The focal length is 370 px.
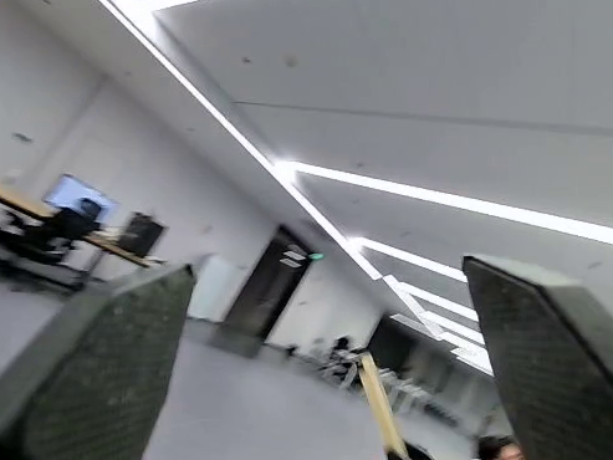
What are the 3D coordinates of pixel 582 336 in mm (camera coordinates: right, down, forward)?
(42, 16, 56)

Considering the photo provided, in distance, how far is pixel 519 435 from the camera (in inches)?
2.75

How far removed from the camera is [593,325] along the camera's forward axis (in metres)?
0.058

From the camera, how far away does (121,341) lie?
0.196ft

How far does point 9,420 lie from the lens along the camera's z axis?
0.041 meters

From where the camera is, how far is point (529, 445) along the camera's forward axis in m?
0.066

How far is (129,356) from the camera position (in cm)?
6.2

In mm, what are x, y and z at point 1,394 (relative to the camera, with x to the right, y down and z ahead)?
(-37, 20, 45)

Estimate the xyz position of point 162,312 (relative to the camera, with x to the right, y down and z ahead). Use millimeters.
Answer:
(-29, 17, 75)

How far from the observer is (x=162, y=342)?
0.244 ft

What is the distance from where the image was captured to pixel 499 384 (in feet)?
0.255

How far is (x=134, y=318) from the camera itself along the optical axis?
6.4cm
